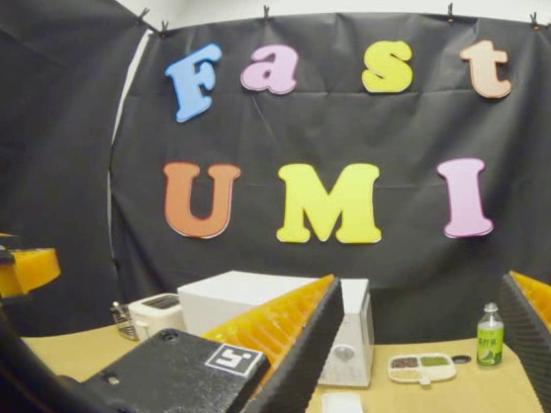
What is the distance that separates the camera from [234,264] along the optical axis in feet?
3.73

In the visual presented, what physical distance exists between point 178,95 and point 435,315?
4.497ft

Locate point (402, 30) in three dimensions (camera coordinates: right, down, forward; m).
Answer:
(0.451, -0.798, 1.001)

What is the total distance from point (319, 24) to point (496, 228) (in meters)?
1.15

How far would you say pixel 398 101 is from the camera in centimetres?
101.1

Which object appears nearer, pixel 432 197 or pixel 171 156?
pixel 432 197

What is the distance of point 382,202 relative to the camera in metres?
1.01

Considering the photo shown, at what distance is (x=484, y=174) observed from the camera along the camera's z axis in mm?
876

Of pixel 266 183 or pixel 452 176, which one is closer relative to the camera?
pixel 452 176

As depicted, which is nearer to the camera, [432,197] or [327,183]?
[432,197]

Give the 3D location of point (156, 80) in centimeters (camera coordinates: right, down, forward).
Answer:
(-59.6, -58.1, 128.0)

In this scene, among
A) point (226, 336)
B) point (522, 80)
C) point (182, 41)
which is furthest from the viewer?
point (182, 41)

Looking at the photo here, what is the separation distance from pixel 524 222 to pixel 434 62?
775 millimetres

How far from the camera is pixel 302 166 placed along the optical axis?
110.5 centimetres

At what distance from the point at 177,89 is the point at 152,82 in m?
0.16

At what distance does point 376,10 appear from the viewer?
1.06 metres

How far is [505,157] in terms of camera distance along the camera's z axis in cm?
84.4

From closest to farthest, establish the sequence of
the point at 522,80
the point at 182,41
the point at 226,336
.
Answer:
the point at 226,336, the point at 522,80, the point at 182,41

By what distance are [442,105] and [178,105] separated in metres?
1.06

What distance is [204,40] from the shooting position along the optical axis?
1.25 meters

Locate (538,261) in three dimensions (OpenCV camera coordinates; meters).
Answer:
(0.859, 0.266, 0.800)

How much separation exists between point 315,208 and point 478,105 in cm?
73.0

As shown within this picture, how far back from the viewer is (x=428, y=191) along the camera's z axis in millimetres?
952
